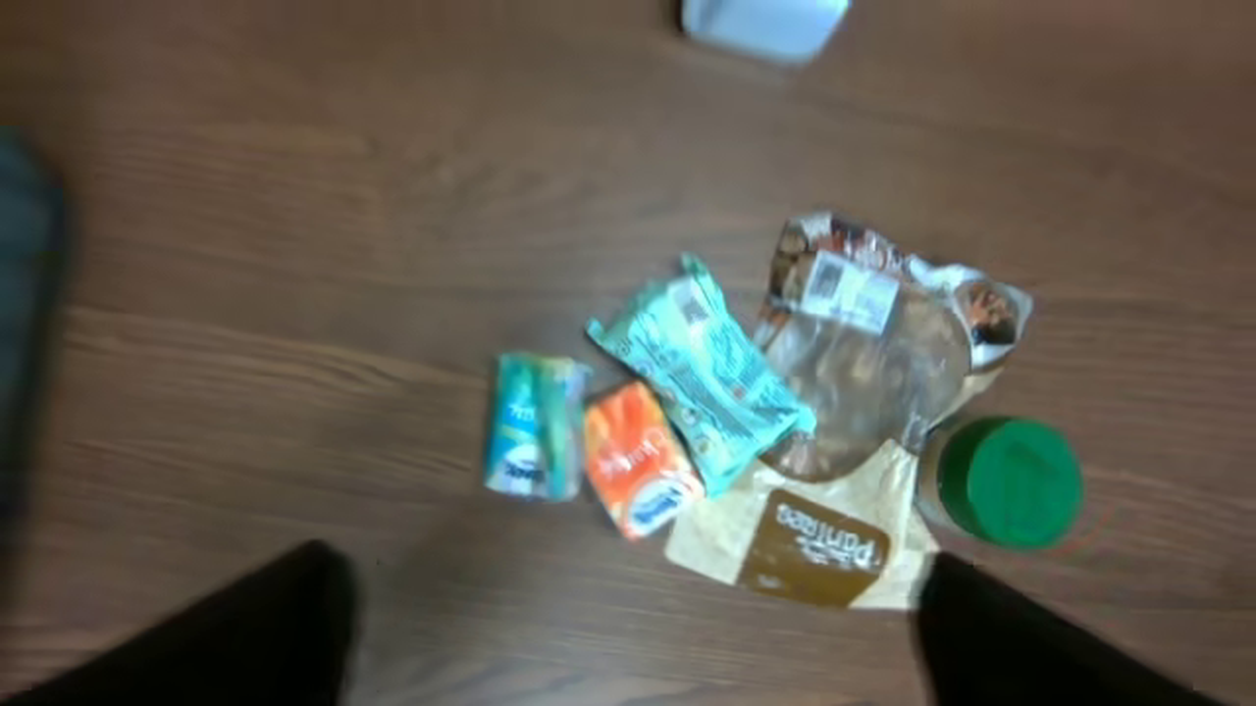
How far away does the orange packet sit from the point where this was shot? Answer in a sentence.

The z-distance from the camera to the orange packet is 0.351 m.

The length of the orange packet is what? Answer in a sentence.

Measured end to end, the orange packet is approximately 0.077 m.

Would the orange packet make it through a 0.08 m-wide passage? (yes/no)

Yes

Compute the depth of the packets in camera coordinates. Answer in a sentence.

The picture puts the packets at a depth of 0.361 m.

